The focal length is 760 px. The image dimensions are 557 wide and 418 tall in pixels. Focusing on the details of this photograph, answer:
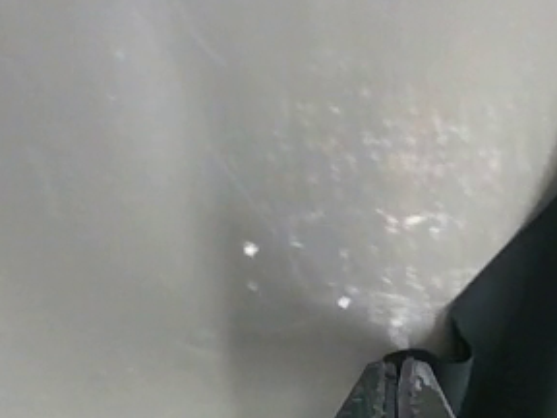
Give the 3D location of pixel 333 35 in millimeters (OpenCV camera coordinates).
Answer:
(10, -30, 136)

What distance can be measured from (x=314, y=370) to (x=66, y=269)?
0.161 feet

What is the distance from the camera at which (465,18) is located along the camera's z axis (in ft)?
0.463

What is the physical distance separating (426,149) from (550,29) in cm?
3.5

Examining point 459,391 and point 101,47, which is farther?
point 459,391

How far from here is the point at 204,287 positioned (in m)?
0.138

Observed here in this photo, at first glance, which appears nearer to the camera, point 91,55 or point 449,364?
point 91,55

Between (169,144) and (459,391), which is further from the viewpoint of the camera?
(459,391)

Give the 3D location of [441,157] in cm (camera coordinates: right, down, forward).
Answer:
(3.2, -1.0, 14.5)

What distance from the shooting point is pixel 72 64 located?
127 mm

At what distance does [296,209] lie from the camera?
5.51 inches

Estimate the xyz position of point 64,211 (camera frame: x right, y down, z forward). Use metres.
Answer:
(-0.035, 0.001, 0.131)

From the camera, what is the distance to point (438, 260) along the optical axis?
14.8cm

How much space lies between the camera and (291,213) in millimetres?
140

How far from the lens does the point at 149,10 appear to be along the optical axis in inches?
5.07

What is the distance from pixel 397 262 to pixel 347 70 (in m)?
0.038

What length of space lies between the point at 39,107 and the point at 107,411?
0.053 metres

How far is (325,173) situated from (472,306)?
4.3 cm

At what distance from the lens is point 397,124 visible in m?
0.142

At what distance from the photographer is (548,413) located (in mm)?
152

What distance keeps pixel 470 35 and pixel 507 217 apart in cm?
3.7
